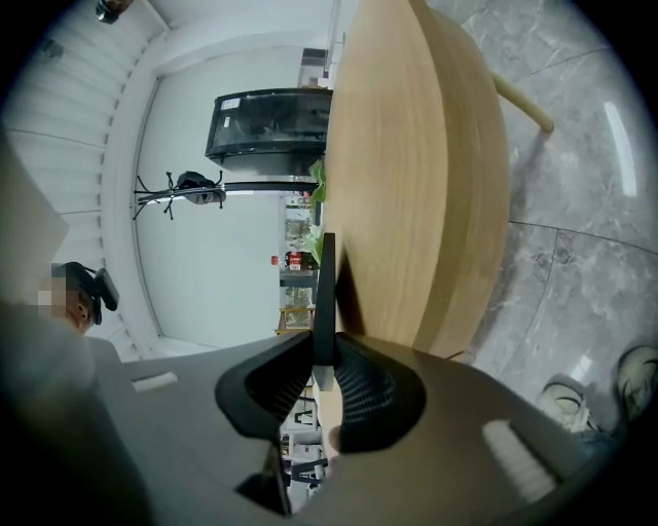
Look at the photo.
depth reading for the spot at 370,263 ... 119 mm
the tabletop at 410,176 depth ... 67 mm
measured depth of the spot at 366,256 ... 128 mm
